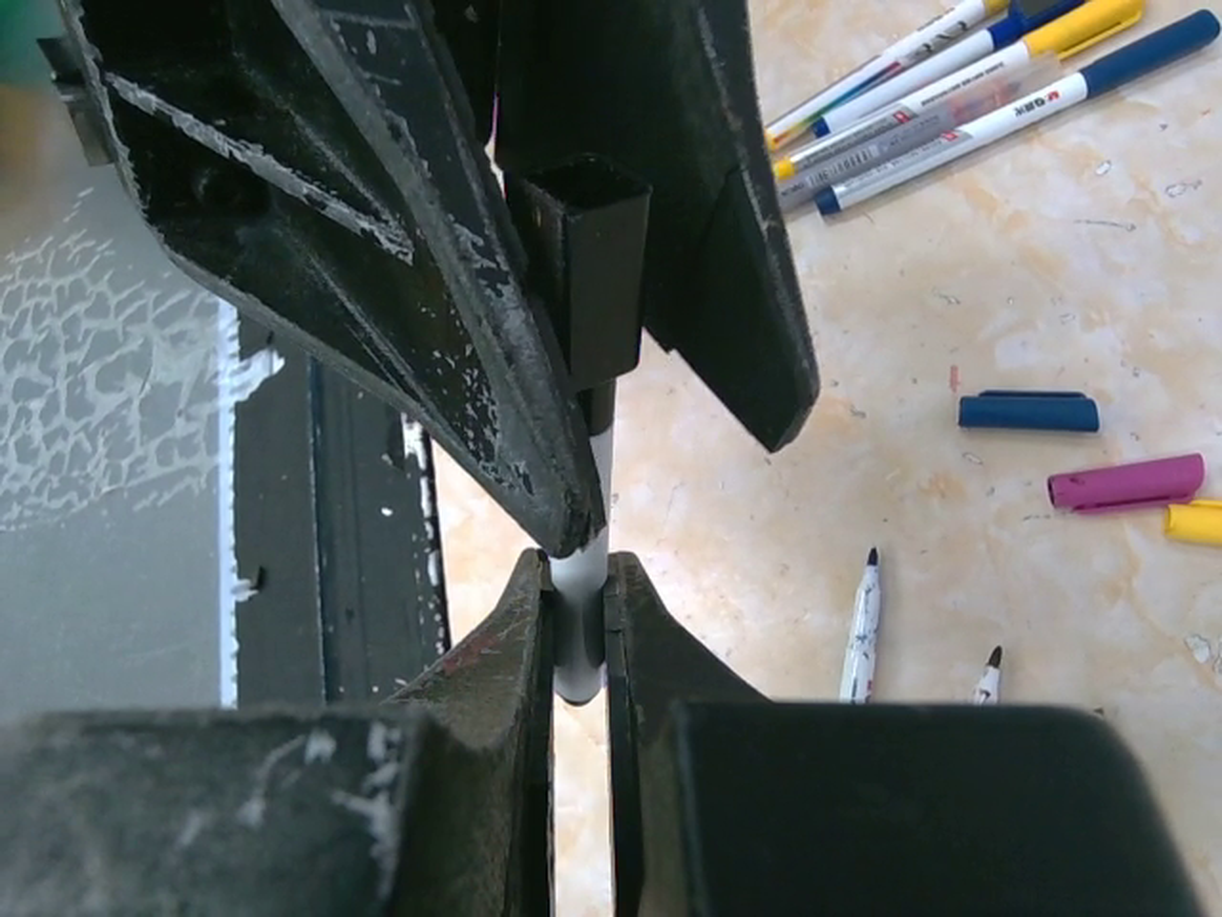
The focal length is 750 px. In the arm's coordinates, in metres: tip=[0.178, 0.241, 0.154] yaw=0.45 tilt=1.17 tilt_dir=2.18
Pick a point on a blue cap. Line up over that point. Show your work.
Blue cap: at (1058, 411)
Spot straight below the gripper: (736, 616)
Offset right in the picture ≈ 0.113 m
Offset up in the picture ≈ 0.062 m
Picture right, in the arm's axes = (cos(yaw), sin(yaw)) = (cos(0.45), sin(0.45)) = (0.900, 0.435)
Picture up, in the arm's axes = (-sin(yaw), cos(yaw)) = (-0.435, 0.900)
Move = offset right × picture right + offset up × picture up = 0.113 × (0.900, 0.435) + 0.062 × (-0.435, 0.900) = (0.075, 0.105) m
Target = tip + move = (0.178, 0.241) + (0.075, 0.105) = (0.253, 0.346) m
Distance to move = √(0.075² + 0.105²) = 0.129 m
Already lined up (within 0.02 m)? 0.129 ≥ 0.02, so no
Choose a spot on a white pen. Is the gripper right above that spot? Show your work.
White pen: at (863, 639)
Spot straight below the gripper: (736, 616)
Offset right in the picture ≈ 0.045 m
Offset up in the picture ≈ -0.010 m
Picture right, in the arm's axes = (cos(yaw), sin(yaw)) = (cos(0.45), sin(0.45)) = (0.900, 0.435)
Picture up, in the arm's axes = (-sin(yaw), cos(yaw)) = (-0.435, 0.900)
Move = offset right × picture right + offset up × picture up = 0.045 × (0.900, 0.435) + (-0.010) × (-0.435, 0.900) = (0.045, 0.011) m
Target = tip + move = (0.178, 0.241) + (0.045, 0.011) = (0.223, 0.252) m
Distance to move = √(0.045² + 0.011²) = 0.046 m
Lined up (within 0.02 m)? 0.046 ≥ 0.02, so no
